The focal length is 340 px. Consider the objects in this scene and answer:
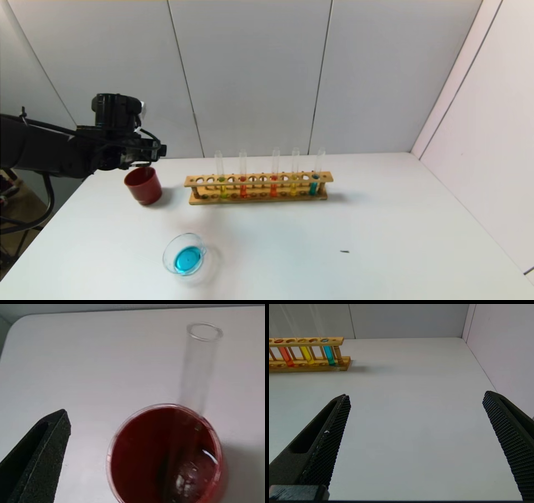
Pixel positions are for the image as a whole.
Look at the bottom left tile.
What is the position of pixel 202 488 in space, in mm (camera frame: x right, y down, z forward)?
(64, 78, 299)

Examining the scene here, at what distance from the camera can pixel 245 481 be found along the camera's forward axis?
291 millimetres

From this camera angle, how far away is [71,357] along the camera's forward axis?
41.1cm

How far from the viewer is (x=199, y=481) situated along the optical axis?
0.30 m

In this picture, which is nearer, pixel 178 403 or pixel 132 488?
pixel 132 488

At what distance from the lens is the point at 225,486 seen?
0.959 feet

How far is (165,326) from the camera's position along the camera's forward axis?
0.38 m

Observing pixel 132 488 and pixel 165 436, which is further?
pixel 165 436

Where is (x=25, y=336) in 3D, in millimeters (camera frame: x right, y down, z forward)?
(-131, -83, 449)

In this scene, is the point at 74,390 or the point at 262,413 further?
the point at 74,390

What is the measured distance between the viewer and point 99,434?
0.36m

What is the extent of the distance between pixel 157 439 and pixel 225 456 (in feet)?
0.24

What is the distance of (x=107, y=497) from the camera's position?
0.33 metres

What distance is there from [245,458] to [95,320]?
24.0cm

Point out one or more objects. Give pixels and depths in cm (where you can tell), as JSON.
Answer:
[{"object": "empty tube", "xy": [199, 368]}, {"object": "red cup", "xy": [164, 462], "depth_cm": 31.6}]

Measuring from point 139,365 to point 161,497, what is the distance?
0.15 metres

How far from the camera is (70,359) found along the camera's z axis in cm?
41.1

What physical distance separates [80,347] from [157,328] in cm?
9.5
